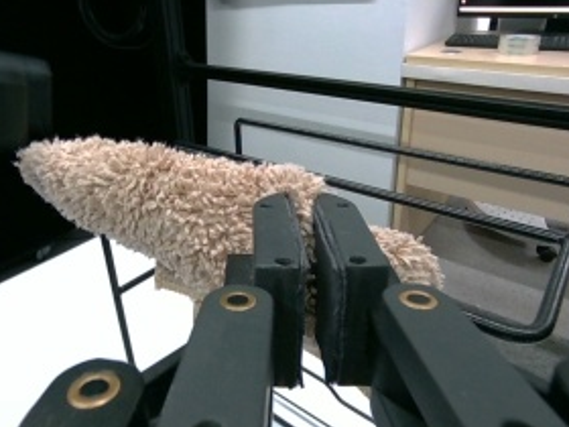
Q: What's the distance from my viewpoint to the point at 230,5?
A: The camera is separated from the point at 230,5 by 1559 mm.
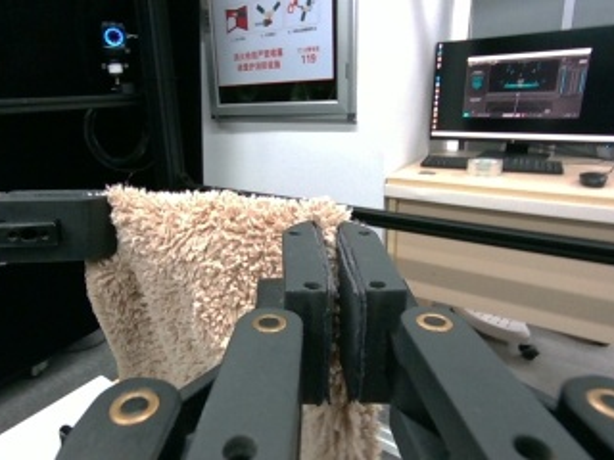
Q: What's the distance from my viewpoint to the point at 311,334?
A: The camera is separated from the point at 311,334 by 79 mm.
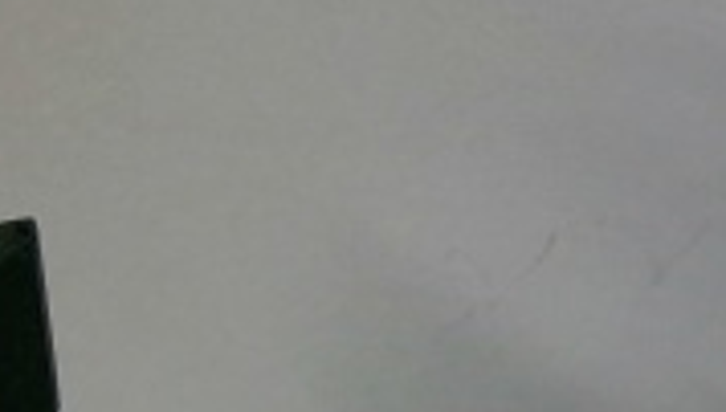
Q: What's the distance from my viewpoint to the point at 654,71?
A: The camera is separated from the point at 654,71 by 170 mm.
